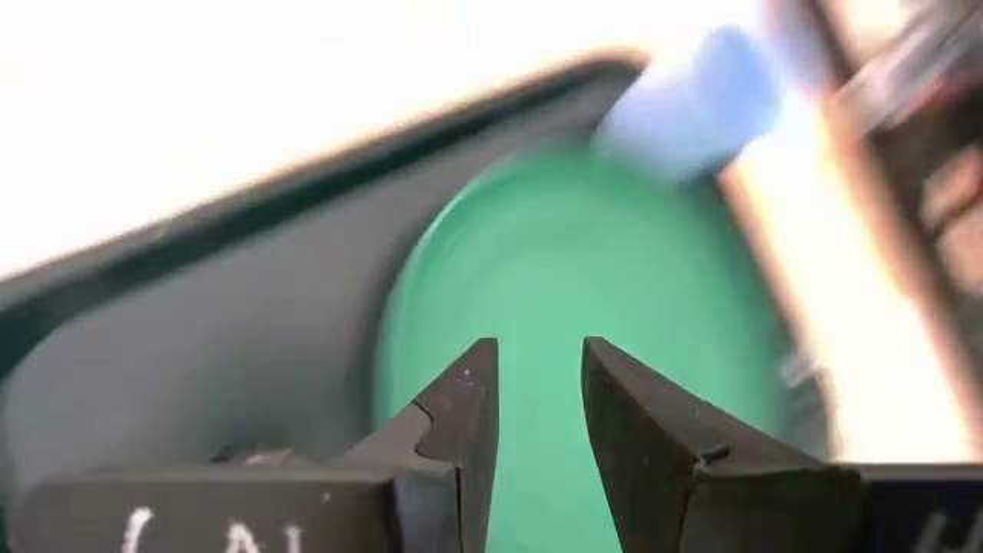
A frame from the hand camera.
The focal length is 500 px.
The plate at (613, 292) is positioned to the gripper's right.
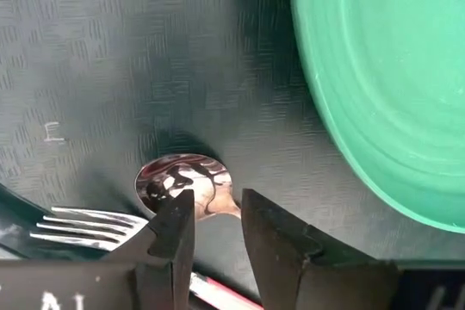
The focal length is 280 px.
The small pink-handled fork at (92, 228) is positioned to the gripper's left.
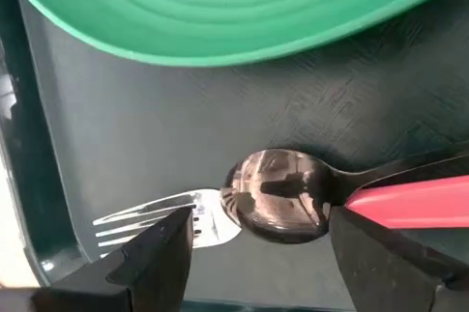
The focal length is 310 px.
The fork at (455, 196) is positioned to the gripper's right.
